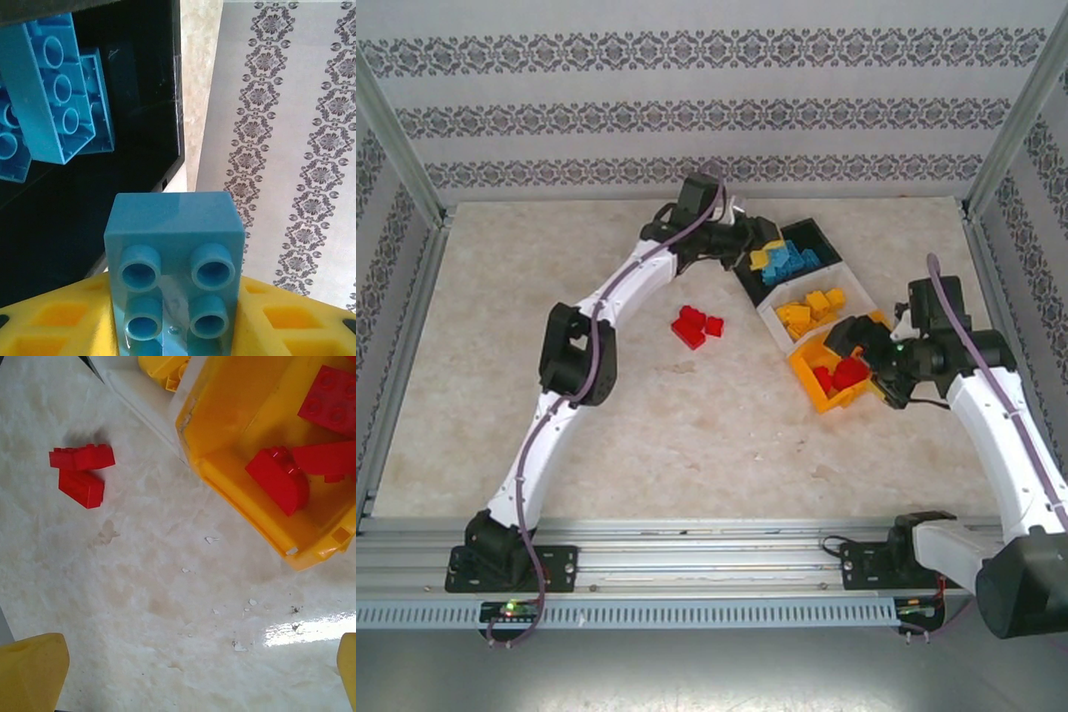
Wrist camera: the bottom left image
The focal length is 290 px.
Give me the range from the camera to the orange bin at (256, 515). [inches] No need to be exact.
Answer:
8 in
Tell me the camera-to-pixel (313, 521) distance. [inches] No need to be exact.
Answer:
8 in
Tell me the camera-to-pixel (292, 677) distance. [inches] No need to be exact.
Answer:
10 in
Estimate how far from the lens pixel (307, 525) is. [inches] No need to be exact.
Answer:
8 in
